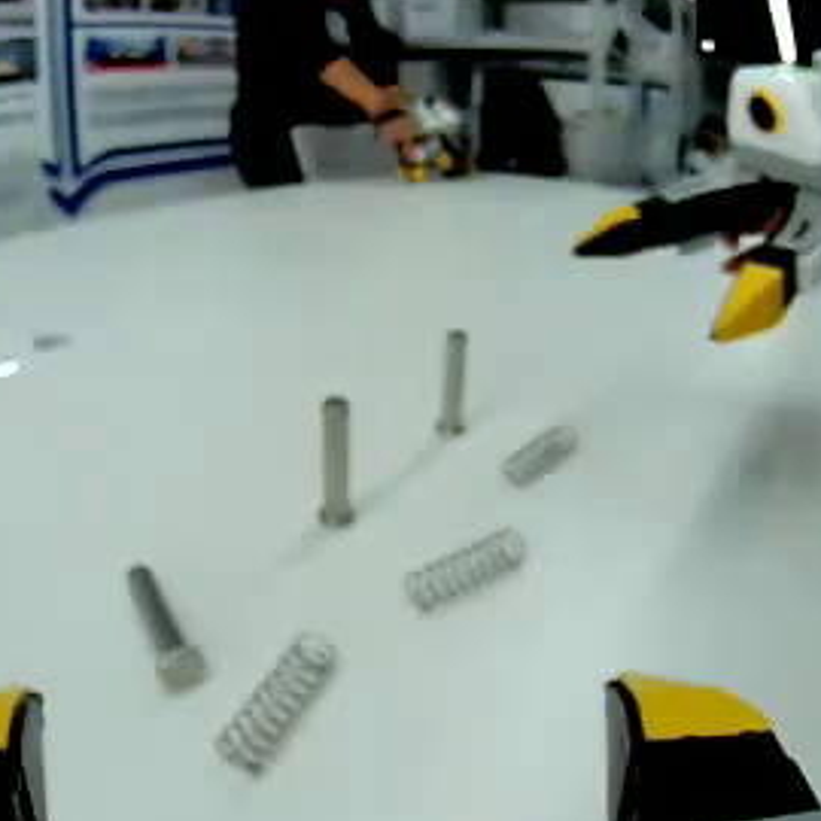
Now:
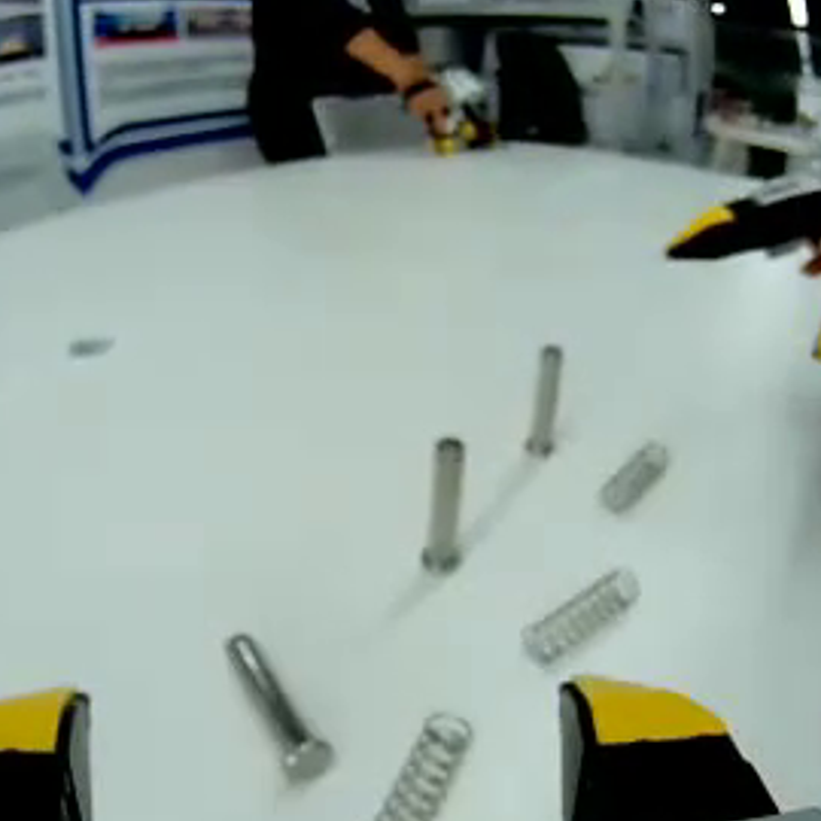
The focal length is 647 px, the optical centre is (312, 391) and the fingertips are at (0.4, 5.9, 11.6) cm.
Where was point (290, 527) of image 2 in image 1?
[204, 487]
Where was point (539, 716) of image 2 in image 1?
[415, 653]
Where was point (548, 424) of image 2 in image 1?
[458, 407]
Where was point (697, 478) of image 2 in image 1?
[606, 457]
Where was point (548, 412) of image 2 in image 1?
[457, 394]
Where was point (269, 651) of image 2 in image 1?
[163, 581]
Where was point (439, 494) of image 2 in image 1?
[329, 453]
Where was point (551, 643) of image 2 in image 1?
[432, 590]
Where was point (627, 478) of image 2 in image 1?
[532, 455]
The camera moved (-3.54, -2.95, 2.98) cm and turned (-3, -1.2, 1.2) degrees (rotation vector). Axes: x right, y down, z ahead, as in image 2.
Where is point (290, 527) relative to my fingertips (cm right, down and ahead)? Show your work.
Match in image 1: (204, 487)
Lens distortion: small
Corrected for the turn = (204, 487) rotated by (3, 1.2, -1.2) degrees = (220, 454)
Shift in y = 454 - 527 = -73 px
Pixels from centre = 454 - 391 = 63 px
Depth = (focal length · move down - pixels from centre · move ahead) / shift = (647 · (-2.95) - 63 · 2.98) / (-73) = (-1908.65 - 187.74) / (-73) = -2096.39 / (-73) = 28.7 cm
Right of the camera = (x - centre x) · depth / focal length = (290 - 312) · 28.7 / 647 = -1.0 cm
Down from the camera = (y - centre y) · depth / focal length = (527 - 391) · 28.7 / 647 = 6.0 cm
Offset = (right, down, depth) - fingertips = (-1.0, 6.0, 28.7) - (0.4, 5.9, 11.6) = (-1.4, 0.1, 17.1) cm
If I closed now, would that point be between the fingertips? no
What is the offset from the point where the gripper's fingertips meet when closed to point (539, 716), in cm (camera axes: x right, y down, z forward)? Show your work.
Match in image 1: (415, 653)
Lens distortion: too large to triangulate
Estimated depth ≈ 18.7 cm
Right of the camera ≈ 7.6 cm
Down from the camera ≈ 10.9 cm
Offset = (right, down, depth) - fingertips = (7.6, 10.9, 18.7) - (0.4, 5.9, 11.6) = (7.2, 5.0, 7.1) cm
If I closed now, would that point be between the fingertips? no
